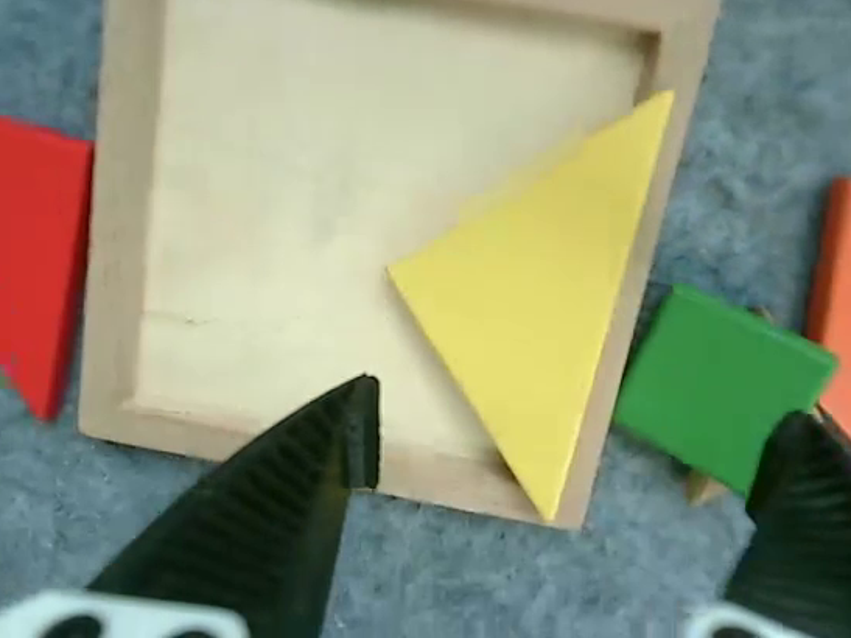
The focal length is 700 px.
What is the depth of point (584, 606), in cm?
17.9
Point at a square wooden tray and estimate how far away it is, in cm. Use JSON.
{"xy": [128, 201], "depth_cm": 15.6}
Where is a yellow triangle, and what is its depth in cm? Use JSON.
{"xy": [534, 311], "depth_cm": 15.3}
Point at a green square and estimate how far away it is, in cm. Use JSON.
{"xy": [711, 382], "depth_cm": 15.1}
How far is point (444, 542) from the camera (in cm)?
17.8
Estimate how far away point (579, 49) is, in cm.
14.5
